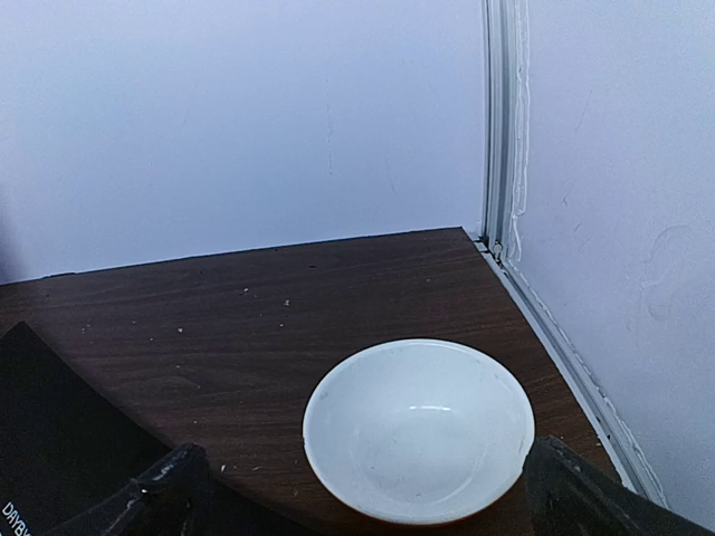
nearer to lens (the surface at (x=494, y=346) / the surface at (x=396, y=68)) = the surface at (x=494, y=346)
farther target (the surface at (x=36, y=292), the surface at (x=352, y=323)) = the surface at (x=36, y=292)
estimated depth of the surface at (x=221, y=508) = 0.18 m
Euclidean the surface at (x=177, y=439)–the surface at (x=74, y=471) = 0.09 m
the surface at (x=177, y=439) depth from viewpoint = 0.23 m
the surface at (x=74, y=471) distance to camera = 0.19 m
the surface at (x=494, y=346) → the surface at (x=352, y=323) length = 0.13 m
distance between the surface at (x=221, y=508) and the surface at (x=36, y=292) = 0.50 m
